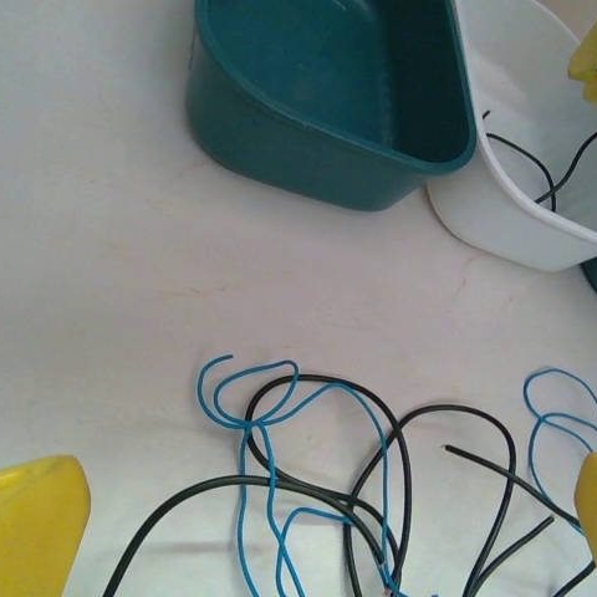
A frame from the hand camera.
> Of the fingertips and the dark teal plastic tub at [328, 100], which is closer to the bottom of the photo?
The fingertips.
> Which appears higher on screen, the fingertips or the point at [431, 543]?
The fingertips.
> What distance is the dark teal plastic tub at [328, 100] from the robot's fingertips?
About 28.9 centimeters.
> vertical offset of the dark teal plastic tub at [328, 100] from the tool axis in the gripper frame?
Up 5.0 centimeters.
